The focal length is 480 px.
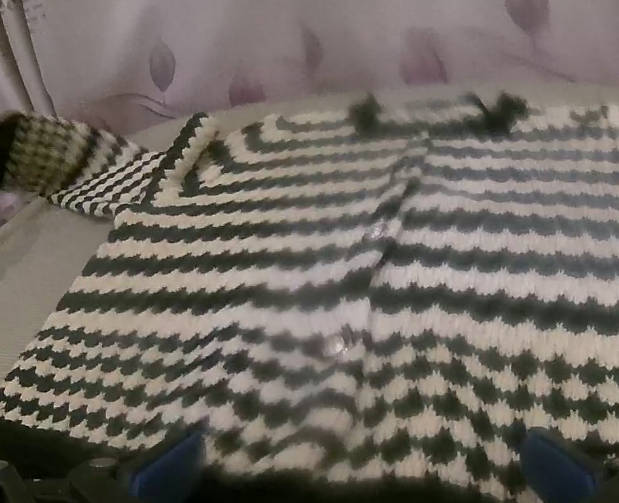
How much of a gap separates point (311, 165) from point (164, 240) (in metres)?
0.14

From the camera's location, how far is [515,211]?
0.28 meters

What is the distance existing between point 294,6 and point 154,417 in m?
0.55

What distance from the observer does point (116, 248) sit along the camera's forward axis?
359mm

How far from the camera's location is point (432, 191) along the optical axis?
0.32 meters

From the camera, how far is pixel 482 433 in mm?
155

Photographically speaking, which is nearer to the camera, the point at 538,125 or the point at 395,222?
the point at 395,222

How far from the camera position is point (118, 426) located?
0.671 ft

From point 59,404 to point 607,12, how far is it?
0.65 m

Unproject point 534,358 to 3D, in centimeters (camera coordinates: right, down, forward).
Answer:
(9.3, 4.3, 18.3)

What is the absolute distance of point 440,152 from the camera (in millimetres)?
372

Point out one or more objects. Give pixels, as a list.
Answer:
- clear button (336, 345)

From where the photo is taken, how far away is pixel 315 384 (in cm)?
18.9

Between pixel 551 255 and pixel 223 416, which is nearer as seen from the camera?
pixel 223 416

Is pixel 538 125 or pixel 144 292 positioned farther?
pixel 538 125

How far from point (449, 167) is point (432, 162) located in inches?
0.65

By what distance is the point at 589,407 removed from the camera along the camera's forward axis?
155 mm

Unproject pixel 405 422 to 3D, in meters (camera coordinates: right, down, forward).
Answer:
(0.033, 0.059, 0.161)
